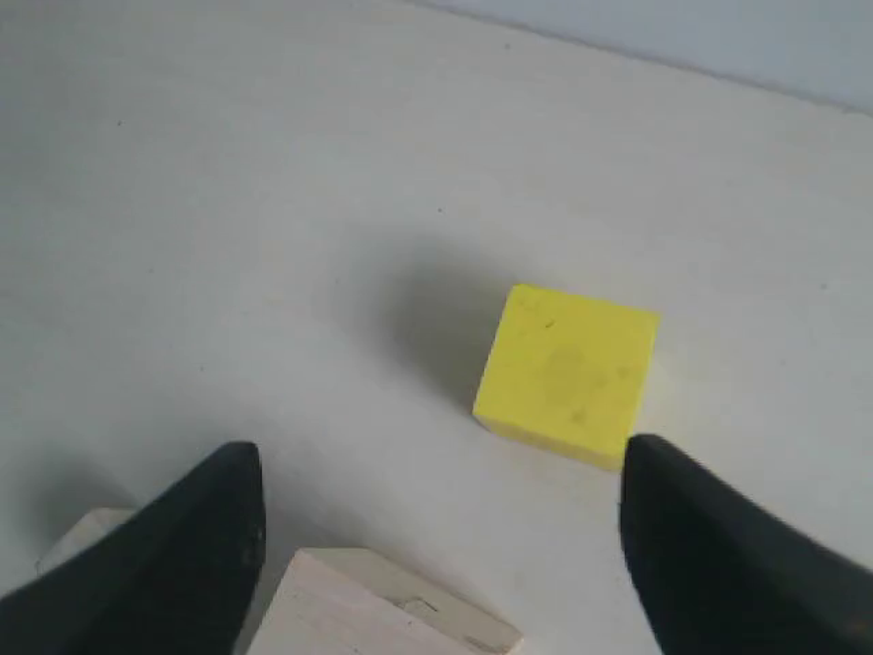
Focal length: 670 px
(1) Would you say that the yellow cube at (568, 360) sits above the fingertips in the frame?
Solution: Yes.
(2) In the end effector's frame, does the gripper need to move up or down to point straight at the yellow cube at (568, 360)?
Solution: You'd move down.
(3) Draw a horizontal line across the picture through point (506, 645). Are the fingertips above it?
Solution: Yes.
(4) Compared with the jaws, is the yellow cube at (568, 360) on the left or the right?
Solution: Right, I think.
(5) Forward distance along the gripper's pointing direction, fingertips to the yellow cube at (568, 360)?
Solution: Roughly 143 millimeters.
